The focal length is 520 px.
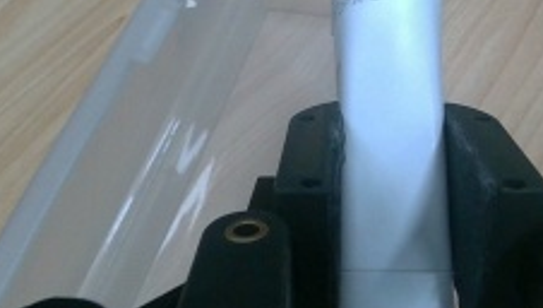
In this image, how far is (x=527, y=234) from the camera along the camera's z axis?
7.2cm

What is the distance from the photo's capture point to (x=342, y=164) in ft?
0.312

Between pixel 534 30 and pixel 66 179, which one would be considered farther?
pixel 534 30

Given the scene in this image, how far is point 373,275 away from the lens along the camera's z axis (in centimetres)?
8.8

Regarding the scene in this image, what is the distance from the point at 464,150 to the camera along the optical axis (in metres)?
0.084

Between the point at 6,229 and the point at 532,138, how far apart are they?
0.532ft

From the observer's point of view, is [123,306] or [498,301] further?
[123,306]

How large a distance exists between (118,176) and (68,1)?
0.500 ft

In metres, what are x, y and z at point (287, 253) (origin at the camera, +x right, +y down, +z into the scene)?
(0.002, 0.013, 0.070)

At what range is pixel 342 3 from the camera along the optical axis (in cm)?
10.6

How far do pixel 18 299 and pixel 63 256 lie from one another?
0.024 m

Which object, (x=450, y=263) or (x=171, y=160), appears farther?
(x=171, y=160)

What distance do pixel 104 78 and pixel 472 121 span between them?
8.2 centimetres

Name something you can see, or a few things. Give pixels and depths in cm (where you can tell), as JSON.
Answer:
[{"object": "clear plastic case", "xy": [157, 143]}, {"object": "tube", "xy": [390, 97], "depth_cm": 9.4}]

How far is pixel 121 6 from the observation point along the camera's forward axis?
264mm

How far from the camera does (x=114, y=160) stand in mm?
148

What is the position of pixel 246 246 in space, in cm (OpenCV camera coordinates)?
(-0.3, 1.2, 7.1)

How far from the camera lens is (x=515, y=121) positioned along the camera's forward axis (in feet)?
0.600
